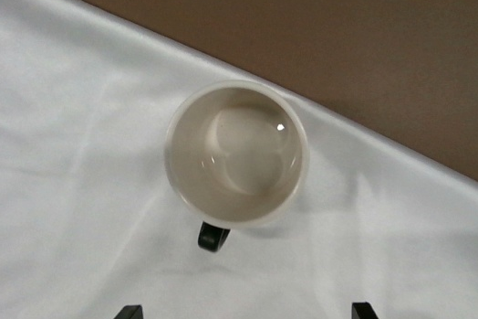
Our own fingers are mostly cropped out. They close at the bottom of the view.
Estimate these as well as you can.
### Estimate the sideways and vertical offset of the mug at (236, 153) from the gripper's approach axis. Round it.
The alignment correction needed for the mug at (236, 153) in gripper coordinates is 0.02 metres to the left and 0.07 metres up.

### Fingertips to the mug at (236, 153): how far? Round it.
The mug at (236, 153) sits 0.17 metres from the gripper's fingertips.

